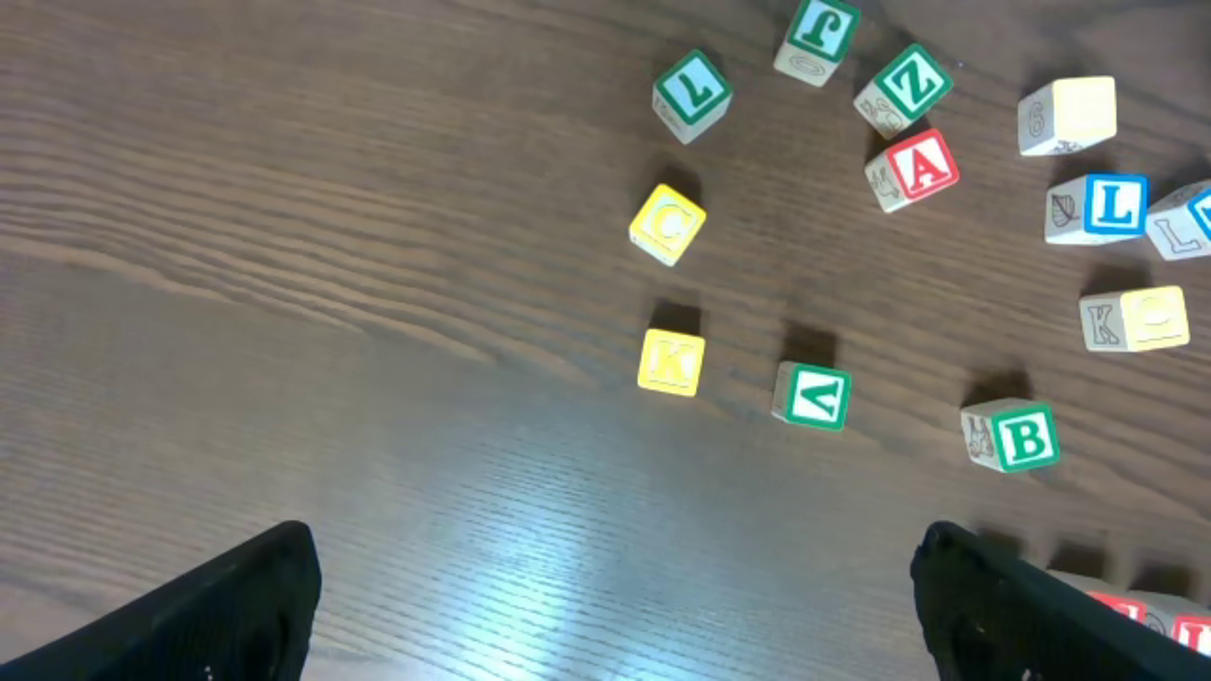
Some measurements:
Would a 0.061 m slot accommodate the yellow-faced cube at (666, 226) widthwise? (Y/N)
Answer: Y
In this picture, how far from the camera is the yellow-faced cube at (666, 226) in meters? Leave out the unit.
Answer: 0.312
